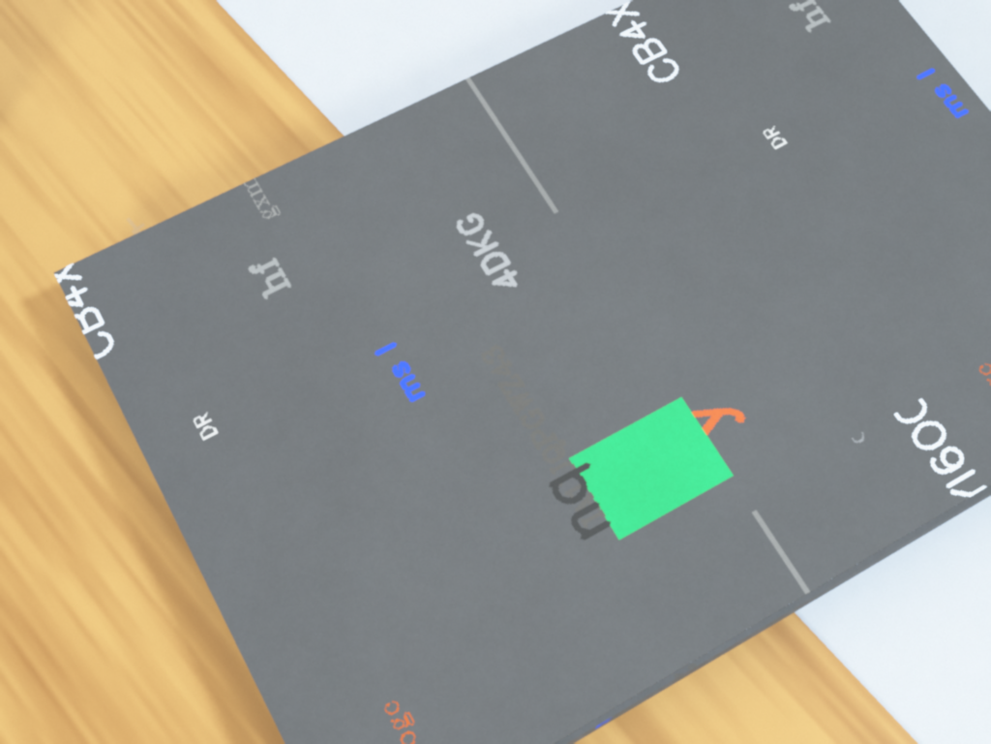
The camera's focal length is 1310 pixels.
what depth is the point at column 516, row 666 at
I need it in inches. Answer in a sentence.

The depth of the point at column 516, row 666 is 8.5 inches.

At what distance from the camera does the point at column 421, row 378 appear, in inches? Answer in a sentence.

The photo places the point at column 421, row 378 at a depth of 9.3 inches.

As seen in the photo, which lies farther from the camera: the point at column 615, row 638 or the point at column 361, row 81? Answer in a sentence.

Of the point at column 615, row 638 and the point at column 361, row 81, the one farther from the camera is the point at column 361, row 81.

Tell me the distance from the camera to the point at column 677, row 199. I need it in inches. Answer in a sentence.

The point at column 677, row 199 sits 9.8 inches from the camera.

